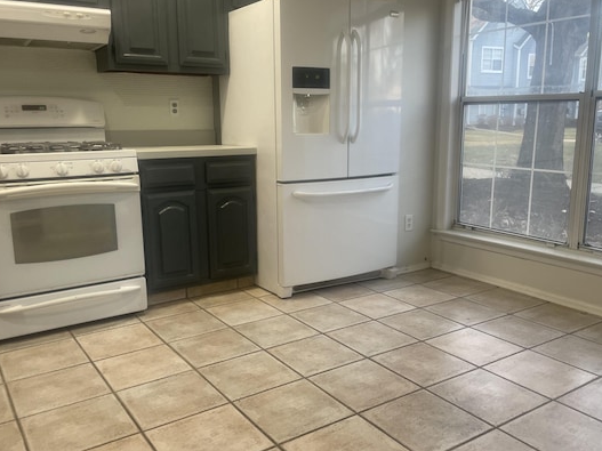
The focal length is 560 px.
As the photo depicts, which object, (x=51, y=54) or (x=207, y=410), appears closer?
(x=207, y=410)

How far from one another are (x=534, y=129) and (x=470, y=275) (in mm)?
1035

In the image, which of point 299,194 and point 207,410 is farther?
point 299,194

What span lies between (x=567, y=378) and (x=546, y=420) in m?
0.40

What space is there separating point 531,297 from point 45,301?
2.71m

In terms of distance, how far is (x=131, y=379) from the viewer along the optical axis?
232 centimetres

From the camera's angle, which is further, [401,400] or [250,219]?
[250,219]

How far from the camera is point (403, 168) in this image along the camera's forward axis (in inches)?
150

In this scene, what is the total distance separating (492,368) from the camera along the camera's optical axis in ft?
7.88

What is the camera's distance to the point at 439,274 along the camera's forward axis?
3.87 m

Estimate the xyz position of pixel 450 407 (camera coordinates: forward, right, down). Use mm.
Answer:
(2079, 558, 678)

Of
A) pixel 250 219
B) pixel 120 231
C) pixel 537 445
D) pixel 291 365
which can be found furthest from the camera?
pixel 250 219

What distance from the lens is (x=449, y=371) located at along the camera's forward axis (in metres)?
2.37

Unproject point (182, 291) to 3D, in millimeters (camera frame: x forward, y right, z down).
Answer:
(3373, -715, 399)

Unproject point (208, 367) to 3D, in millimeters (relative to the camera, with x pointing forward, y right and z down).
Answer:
(2436, -403, 617)

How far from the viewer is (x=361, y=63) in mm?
3331

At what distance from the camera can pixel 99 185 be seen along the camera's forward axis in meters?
2.82

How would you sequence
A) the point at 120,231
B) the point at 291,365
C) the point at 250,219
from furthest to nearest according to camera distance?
the point at 250,219
the point at 120,231
the point at 291,365

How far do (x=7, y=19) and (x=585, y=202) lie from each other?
311 cm

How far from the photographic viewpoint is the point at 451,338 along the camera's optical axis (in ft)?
8.96

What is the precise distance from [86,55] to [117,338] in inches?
66.1

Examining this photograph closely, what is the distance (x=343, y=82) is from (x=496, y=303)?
157cm

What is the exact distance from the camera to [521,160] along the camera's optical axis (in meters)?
3.45
